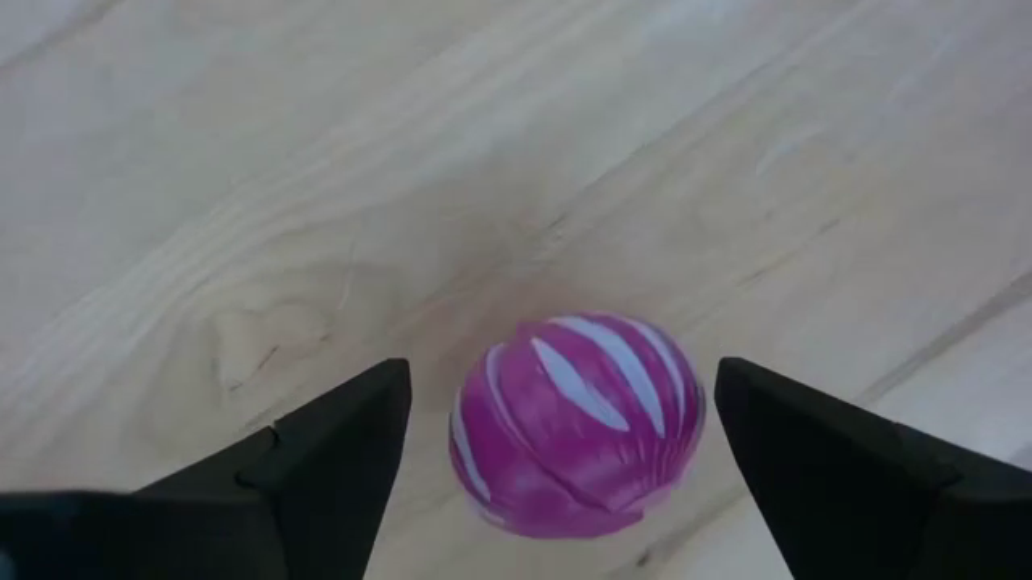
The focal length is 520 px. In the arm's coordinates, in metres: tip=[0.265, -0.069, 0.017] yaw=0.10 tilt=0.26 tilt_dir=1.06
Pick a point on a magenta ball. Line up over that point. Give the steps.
Magenta ball: at (576, 422)
Going straight down, the gripper lands at: (568, 385)
Offset right in the picture ≈ -0.003 m
Offset up in the picture ≈ 0.000 m
Picture right, in the arm's axes = (cos(yaw), sin(yaw)) = (cos(0.10), sin(0.10)) = (0.995, 0.100)
Picture up, in the arm's axes = (-sin(yaw), cos(yaw)) = (-0.100, 0.995)
Move = offset right × picture right + offset up × picture up = -0.003 × (0.995, 0.100) + 0.000 × (-0.100, 0.995) = (-0.003, 0.000) m
Goal = tip + move = (0.265, -0.069) + (-0.003, 0.000) = (0.262, -0.069) m
Length of the move = √((-0.003)² + 0.000²) = 0.003 m
Lined up to begin with (within 0.02 m)? 0.003 < 0.02, so yes
